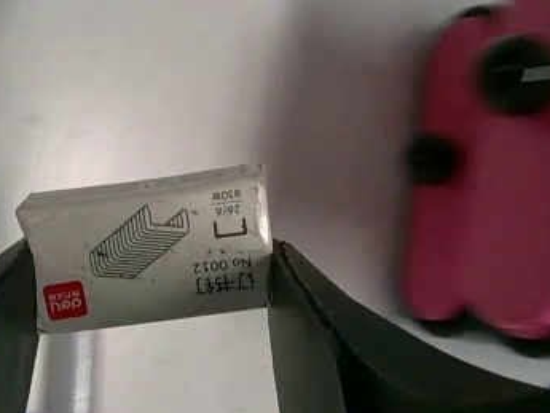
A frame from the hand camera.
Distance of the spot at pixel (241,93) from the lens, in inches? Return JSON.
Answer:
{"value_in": 13.4}
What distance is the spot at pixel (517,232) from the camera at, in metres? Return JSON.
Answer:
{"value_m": 0.260}
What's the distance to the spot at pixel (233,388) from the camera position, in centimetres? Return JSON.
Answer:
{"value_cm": 33.5}
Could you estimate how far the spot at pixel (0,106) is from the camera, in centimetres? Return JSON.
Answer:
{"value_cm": 27.6}
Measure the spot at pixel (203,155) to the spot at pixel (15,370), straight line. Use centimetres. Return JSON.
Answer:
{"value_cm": 22.2}
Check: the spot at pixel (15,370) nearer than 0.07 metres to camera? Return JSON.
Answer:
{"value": false}
